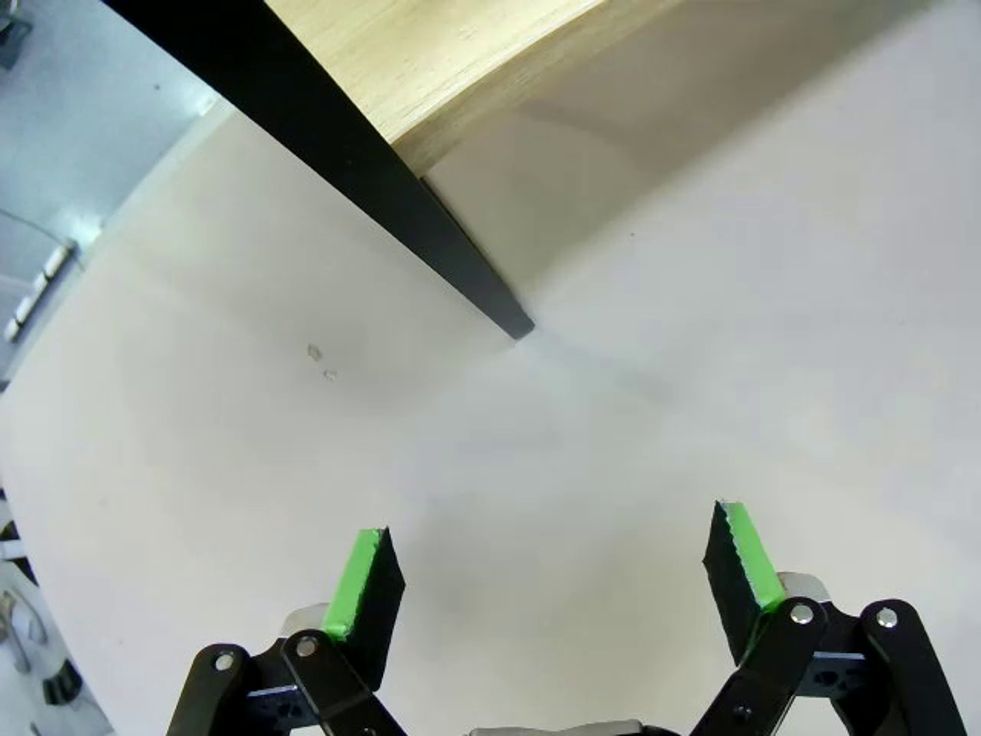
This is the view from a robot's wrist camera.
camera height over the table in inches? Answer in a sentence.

It's 9.3 in up.

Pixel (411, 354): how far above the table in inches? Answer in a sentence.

It's 0.0 in up.

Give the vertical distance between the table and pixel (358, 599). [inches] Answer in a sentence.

Its height is 5.3 in.

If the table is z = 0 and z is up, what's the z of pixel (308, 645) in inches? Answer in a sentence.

Its height is 5.9 in.

